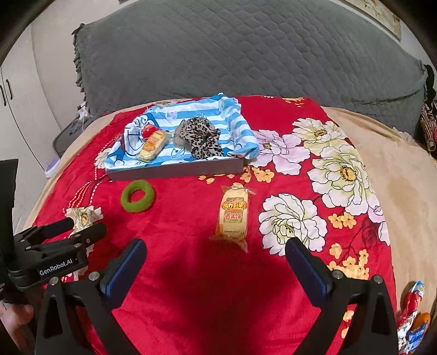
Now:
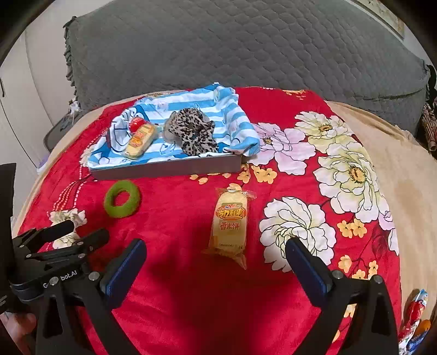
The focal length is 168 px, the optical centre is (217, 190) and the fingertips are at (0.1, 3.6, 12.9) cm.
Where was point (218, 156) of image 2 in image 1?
[223, 159]
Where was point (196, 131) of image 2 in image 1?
[204, 138]
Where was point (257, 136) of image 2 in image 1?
[257, 142]
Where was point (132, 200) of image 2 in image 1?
[147, 197]
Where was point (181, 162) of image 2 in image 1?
[191, 165]
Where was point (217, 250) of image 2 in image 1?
[222, 236]
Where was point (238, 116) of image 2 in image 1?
[241, 124]
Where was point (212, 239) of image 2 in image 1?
[218, 227]
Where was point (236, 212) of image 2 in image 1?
[239, 205]
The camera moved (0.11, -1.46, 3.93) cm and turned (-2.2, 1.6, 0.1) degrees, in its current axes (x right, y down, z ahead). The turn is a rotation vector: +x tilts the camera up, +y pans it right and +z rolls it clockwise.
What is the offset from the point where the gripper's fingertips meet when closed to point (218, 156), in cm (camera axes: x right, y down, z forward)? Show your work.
In image 1: (223, 159)
Lens distortion: small
With the camera's turn undone = (223, 159) rotated by (2.2, -1.6, -0.1) degrees = (218, 152)
Parallax in y = 152 - 156 = -4 px, too small to triangulate
Depth by eye ≈ 24.8 cm
Right of the camera = (x - centre x) · depth / focal length = (218 - 217) · 24.8 / 168 = 0.1 cm
Down from the camera = (y - centre y) · depth / focal length = (156 - 190) · 24.8 / 168 = -5.0 cm
Offset = (right, down, depth) - fingertips = (0.1, -5.0, 24.8) - (0.1, 3.6, 12.9) = (0.0, -8.6, 11.9) cm
Between the fingers? no
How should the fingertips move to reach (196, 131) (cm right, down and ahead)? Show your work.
In image 1: (204, 138)
Lens distortion: small
With the camera's turn undone = (204, 138) rotated by (2.2, -1.6, -0.1) degrees = (199, 131)
Parallax in x = 199 - 196 = 3 px, too small to triangulate
Depth by eye ≈ 27.0 cm
Right of the camera ≈ -3.5 cm
Down from the camera ≈ -10.0 cm
Offset = (right, down, depth) - fingertips = (-3.5, -10.0, 27.0) - (0.1, 3.6, 12.9) = (-3.6, -13.6, 14.1) cm
Between the fingers? no
